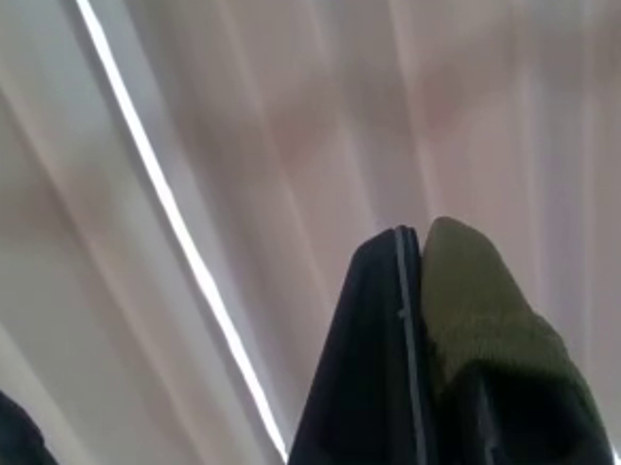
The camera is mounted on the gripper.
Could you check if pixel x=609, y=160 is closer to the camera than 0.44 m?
No
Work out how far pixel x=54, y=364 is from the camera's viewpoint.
Roughly 81.5 cm
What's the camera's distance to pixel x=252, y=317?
Roughly 81.1 cm
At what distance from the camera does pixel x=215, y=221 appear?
Roughly 73.3 cm
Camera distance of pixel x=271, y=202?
Roughly 75.5 cm
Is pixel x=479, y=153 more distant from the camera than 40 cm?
Yes
